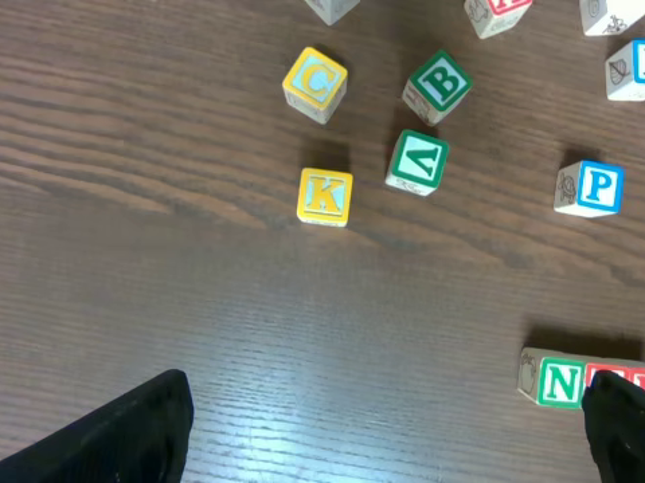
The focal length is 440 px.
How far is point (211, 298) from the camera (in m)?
0.277
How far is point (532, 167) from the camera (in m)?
0.305
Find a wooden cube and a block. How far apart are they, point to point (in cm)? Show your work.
Wooden cube: at (642, 65), depth ≈ 28.6 cm
Block: at (440, 82), depth ≈ 26.9 cm
Difference in the image plane ≈ 13.8 cm
Depth difference = 28.6 − 26.9 = 1.7 cm
Straight-line distance = √(difference in the image plane² + depth difference²) = √(13.8² + 1.7²) = 13.9 cm
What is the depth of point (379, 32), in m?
0.297
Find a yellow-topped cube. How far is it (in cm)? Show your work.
Location: (325, 185)
Opposite edges: (321, 224), (328, 171)
Apparent size = √((328 − 321)² + (224 − 171)²) = 53 px
Actual size ≈ 3.2 cm
Distance from the camera = focal length × actual size / apparent size = 440 × 3.2 / 53 = 26.6 cm
